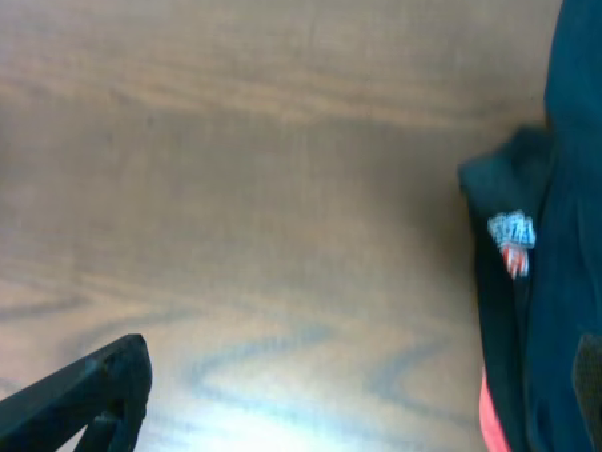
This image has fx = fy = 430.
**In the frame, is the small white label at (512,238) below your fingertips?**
No

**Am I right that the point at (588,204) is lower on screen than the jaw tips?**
No

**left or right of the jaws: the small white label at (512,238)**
Right

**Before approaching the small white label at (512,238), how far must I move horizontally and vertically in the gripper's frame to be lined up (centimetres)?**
11.0 cm right / 7.7 cm down

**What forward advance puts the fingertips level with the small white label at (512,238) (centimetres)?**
20.6 cm

